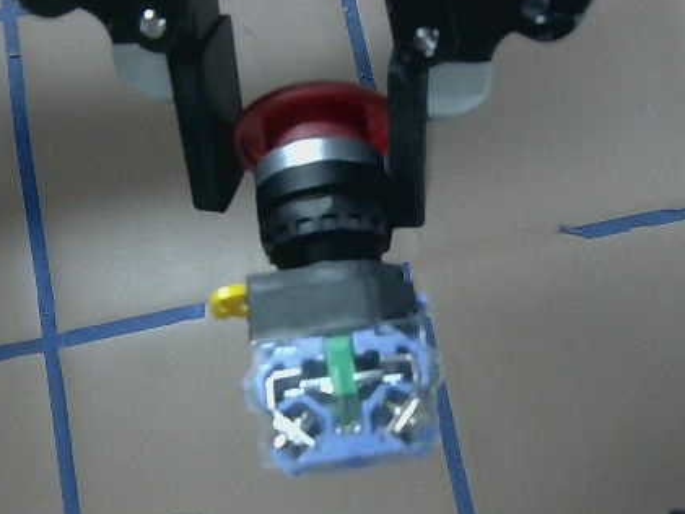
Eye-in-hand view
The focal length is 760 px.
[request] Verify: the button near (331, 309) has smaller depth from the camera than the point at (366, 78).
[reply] yes
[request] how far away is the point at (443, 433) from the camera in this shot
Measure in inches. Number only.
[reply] 18.5
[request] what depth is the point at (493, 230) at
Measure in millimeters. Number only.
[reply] 495
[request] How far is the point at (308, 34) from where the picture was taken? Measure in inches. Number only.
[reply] 20.9
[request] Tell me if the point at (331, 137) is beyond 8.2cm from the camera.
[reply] yes
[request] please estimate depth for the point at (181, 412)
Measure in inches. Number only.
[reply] 19.1
